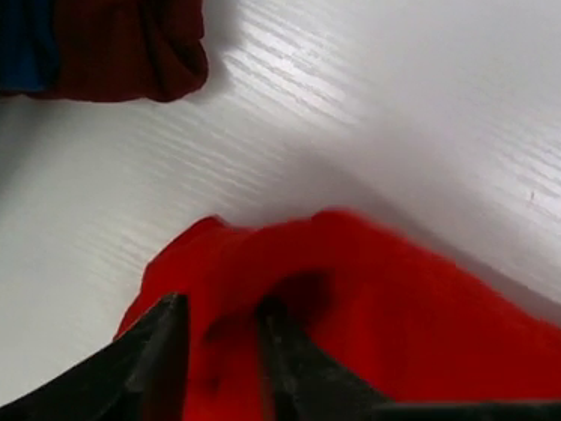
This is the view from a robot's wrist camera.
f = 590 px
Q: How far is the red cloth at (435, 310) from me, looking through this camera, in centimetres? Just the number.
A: 18.0
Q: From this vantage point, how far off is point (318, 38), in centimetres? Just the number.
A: 19.0
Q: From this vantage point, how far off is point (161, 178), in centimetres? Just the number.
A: 20.8
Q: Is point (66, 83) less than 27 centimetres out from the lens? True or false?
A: True
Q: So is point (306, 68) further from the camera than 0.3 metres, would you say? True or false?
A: False
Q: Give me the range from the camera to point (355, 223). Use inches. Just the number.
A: 7.0
